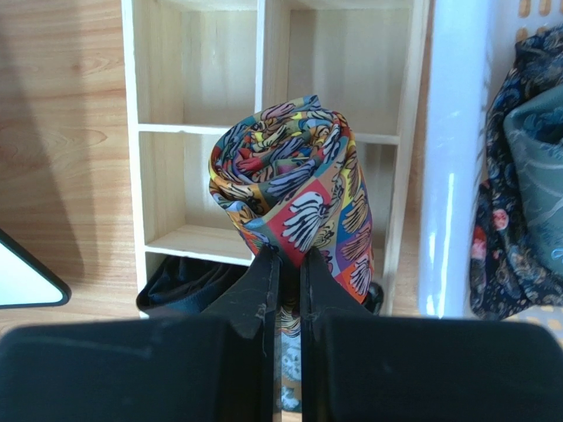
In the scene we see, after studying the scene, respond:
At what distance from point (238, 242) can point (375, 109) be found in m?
0.125

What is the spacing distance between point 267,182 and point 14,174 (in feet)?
1.014

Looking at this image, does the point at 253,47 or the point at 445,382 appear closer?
the point at 445,382

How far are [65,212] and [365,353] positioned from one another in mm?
350

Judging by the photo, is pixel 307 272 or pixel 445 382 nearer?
pixel 445 382

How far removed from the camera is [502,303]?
20.7 cm

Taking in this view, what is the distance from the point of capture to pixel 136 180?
0.241 meters

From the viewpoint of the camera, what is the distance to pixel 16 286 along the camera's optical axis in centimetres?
31.2

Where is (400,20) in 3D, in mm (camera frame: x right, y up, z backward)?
(72, 116, -225)

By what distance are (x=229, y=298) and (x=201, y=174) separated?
0.672 feet

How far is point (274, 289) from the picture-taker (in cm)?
9.7

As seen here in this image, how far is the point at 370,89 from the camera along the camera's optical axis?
9.39 inches

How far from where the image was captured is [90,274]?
1.089 feet

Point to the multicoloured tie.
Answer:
(289, 185)

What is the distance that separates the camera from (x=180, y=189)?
0.285 metres

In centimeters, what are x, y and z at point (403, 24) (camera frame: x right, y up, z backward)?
(7.4, 11.3, -22.6)

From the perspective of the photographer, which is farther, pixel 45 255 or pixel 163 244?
pixel 45 255

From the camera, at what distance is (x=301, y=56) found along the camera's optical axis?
24.6 cm
